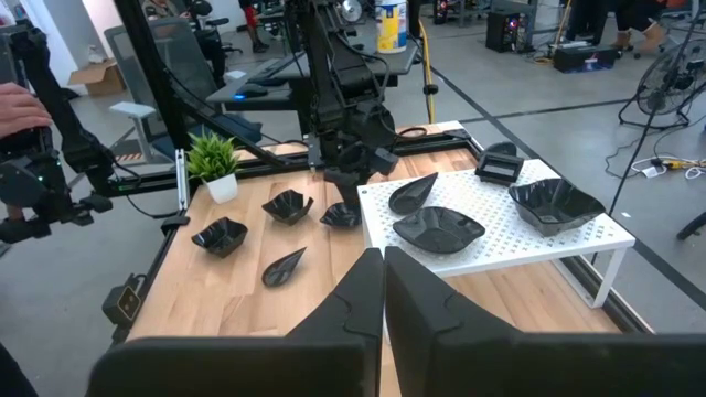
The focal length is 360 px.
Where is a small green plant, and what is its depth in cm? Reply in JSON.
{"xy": [212, 164], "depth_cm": 78.8}
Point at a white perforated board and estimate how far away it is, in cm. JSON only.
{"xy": [513, 246], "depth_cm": 44.6}
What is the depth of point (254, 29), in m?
4.540
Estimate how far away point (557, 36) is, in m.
4.333
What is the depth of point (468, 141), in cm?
95.1
